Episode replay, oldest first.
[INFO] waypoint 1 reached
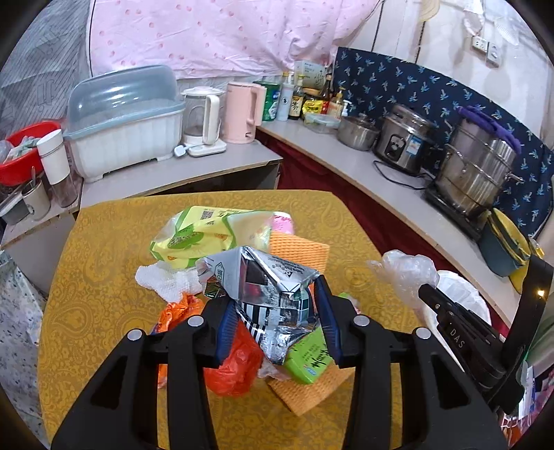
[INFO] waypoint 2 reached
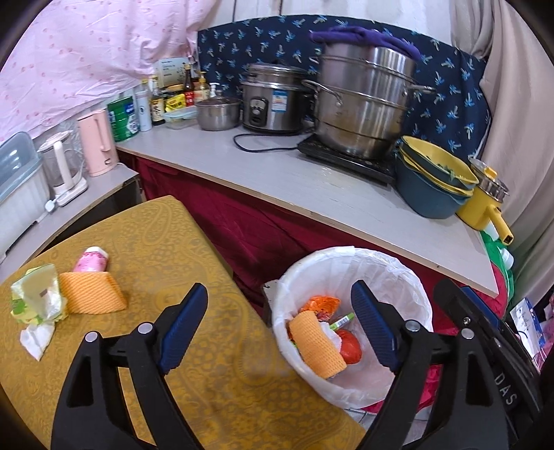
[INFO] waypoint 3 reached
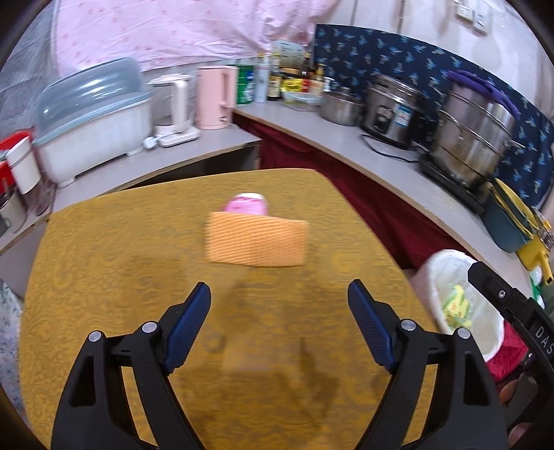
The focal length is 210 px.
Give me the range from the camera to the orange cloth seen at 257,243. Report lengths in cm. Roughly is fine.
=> 27
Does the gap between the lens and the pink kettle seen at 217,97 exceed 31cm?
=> yes
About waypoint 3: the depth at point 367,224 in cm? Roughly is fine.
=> 68
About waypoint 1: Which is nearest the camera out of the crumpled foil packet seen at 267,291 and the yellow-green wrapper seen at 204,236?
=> crumpled foil packet
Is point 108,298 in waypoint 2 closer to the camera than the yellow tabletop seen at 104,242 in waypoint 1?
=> yes
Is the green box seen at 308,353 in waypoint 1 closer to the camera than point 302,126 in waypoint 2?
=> yes
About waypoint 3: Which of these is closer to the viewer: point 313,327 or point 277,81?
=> point 313,327
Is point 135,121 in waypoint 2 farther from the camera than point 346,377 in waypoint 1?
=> yes
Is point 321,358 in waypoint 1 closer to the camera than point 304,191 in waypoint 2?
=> yes
